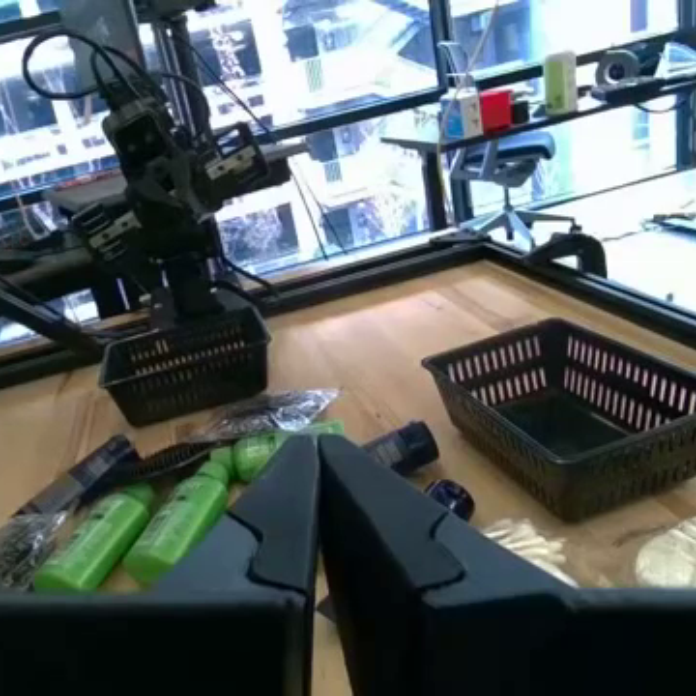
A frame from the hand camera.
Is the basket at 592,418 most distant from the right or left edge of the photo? Left.
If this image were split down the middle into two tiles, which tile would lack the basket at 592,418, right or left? Left.
